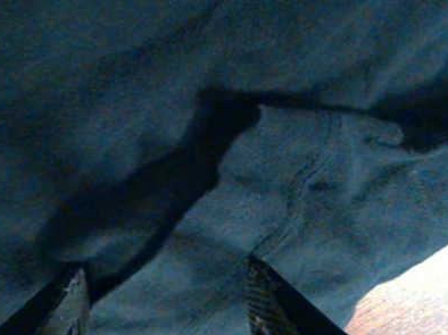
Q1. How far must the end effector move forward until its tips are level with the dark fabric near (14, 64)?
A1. 0.3 inches

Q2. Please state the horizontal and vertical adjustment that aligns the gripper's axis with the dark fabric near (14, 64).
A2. 1.3 inches to the left, 2.1 inches up

